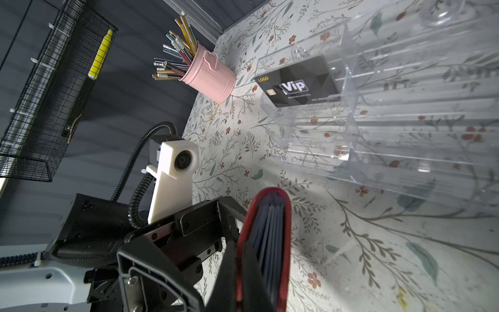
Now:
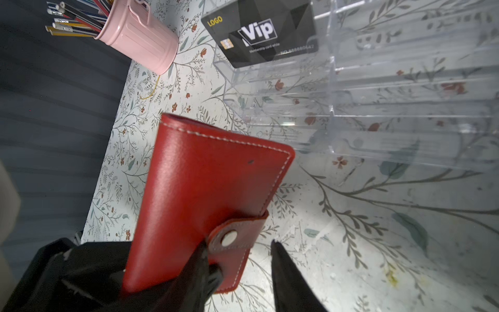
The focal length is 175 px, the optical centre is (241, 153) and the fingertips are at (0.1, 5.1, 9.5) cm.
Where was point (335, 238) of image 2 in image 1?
[353, 257]
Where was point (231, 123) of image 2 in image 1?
[272, 148]
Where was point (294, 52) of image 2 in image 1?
[322, 100]
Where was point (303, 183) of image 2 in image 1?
[328, 205]
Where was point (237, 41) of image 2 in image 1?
[279, 91]
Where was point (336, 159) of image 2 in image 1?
[358, 188]
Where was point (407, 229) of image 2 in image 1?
[418, 258]
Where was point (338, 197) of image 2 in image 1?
[358, 221]
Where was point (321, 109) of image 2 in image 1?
[348, 144]
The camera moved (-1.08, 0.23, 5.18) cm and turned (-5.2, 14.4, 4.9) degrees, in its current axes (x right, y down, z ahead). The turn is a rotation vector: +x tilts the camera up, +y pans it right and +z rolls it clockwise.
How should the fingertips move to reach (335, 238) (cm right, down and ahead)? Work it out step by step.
In image 1: (353, 257)
Lens distortion: small
Corrected for the turn = (353, 257) rotated by (5.2, -14.4, -4.9) degrees = (302, 220)
Shift in x = 302 − 335 = -33 px
Pixels from centre = 302 − 241 = 61 px
Depth = (focal length × move right − pixels from centre × move ahead) ÷ shift = (175 × (-1.08) − 61 × 5.18) ÷ (-33) = (-189 − 315.98) ÷ (-33) = -504.98 ÷ (-33) = 15.3 cm
Right of the camera ≈ 8.3 cm
Down from the camera ≈ 7.0 cm
From the fingertips = (right, down, depth) − fingertips = (8.3, 7.0, 15.3) − (0.1, 5.1, 9.5) = (8.2, 1.9, 5.8) cm
Between the fingers? no
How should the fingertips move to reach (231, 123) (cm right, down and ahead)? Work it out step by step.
In image 1: (272, 148)
Lens distortion: small
Corrected for the turn = (272, 148) rotated by (5.2, -14.4, -4.9) degrees = (227, 131)
Shift in y = 131 − 123 = 8 px, too small to triangulate
Depth by eye ≈ 23.6 cm
Right of the camera ≈ -1.3 cm
Down from the camera ≈ -3.7 cm
From the fingertips = (right, down, depth) − fingertips = (-1.3, -3.7, 23.6) − (0.1, 5.1, 9.5) = (-1.4, -8.8, 14.1) cm
Between the fingers? no
